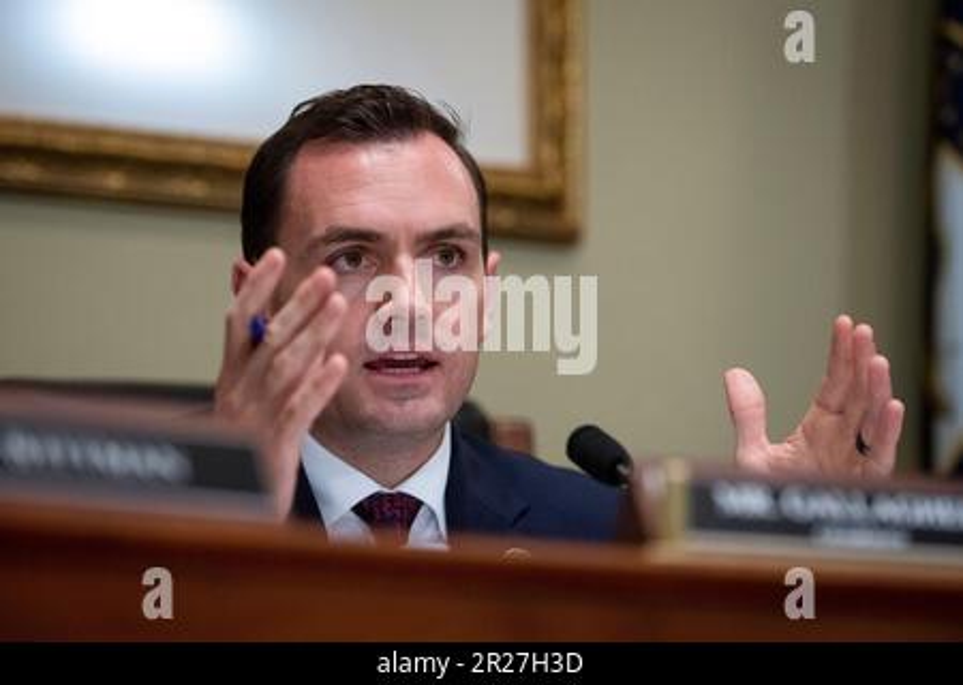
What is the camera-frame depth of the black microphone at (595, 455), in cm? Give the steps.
Edges: (568, 435), (629, 482)
Actual size across the line of sight ~ 4.4 cm
Size in pixels = sqrt((629 - 568)**2 + (482 - 435)**2) = 77 px
Focal length ~ 5220 px
Depth = focal length * actual size / size in pixels = 5220 * 4.4 / 77 = 298.3 cm
